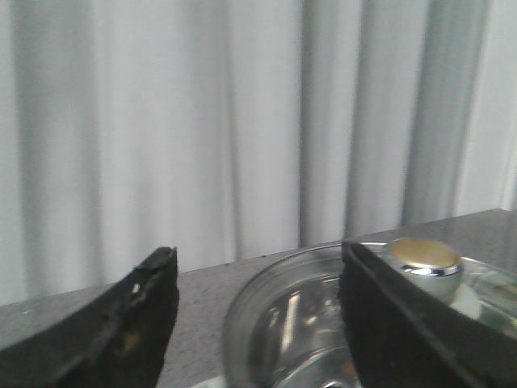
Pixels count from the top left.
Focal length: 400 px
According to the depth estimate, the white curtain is 58.7 cm from the camera.
